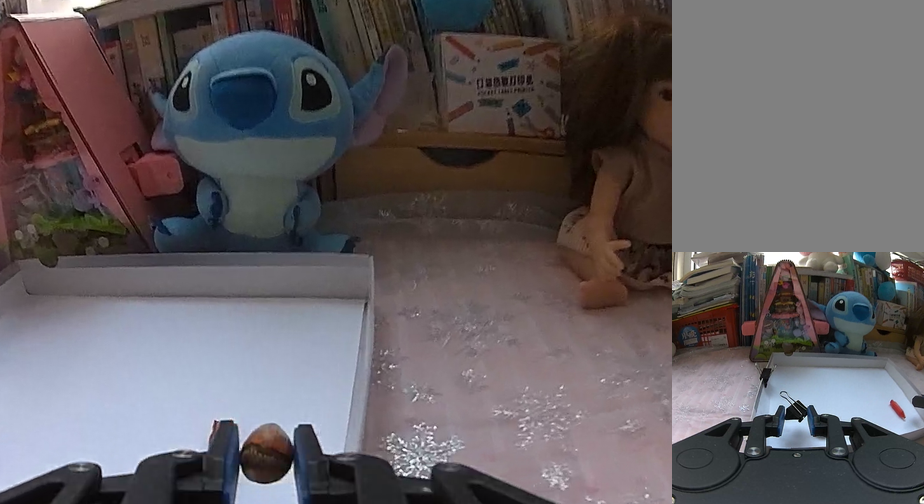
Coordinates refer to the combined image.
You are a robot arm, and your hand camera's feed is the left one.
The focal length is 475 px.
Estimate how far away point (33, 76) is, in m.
0.311
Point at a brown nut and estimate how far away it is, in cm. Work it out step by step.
Position in the image: (267, 452)
Opposite edges: (266, 423), (266, 484)
Size in pixels = 484 - 423 = 61 px
Real size ≈ 1.7 cm
Distance = focal length × real size / size in pixels = 475 × 1.7 / 61 = 13.2 cm
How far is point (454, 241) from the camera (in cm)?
37.8
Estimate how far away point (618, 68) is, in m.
0.236
